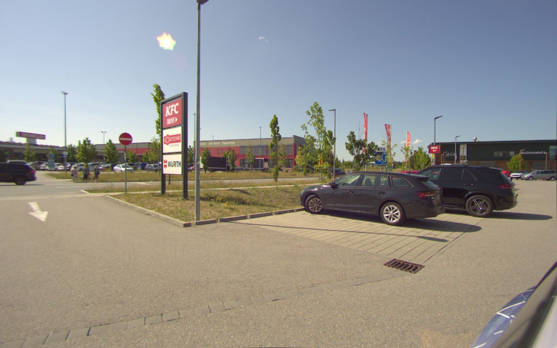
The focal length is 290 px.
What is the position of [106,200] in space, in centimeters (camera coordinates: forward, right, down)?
(1191, -695, 120)

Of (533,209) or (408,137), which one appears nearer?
(533,209)

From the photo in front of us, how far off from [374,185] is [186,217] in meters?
5.58

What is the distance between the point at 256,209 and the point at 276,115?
18464 millimetres

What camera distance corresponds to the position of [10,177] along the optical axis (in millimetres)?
21663

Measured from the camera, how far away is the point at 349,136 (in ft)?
72.7

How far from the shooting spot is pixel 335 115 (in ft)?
92.0

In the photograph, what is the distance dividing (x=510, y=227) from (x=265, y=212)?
6858 millimetres

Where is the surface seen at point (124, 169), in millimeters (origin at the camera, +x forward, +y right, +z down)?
(44994, -23484, -116)

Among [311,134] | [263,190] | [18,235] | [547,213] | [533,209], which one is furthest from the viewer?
[263,190]

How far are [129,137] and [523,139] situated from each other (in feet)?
315

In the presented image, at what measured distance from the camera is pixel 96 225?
7.02m

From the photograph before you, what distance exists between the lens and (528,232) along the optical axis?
23.3 ft

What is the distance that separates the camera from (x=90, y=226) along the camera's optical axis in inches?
275

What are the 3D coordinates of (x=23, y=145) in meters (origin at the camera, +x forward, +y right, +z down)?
(79.89, -69.68, -6.71)

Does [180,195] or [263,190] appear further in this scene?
[263,190]

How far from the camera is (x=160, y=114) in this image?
13.7m

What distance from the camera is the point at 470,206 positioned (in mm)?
10113

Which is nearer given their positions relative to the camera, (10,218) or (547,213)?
(10,218)

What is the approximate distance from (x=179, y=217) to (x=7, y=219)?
4359 millimetres

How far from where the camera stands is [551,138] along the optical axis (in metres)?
74.0

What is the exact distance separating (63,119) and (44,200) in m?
33.0

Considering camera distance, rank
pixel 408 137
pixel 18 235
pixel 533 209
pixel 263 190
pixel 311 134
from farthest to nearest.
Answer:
pixel 408 137, pixel 263 190, pixel 311 134, pixel 533 209, pixel 18 235
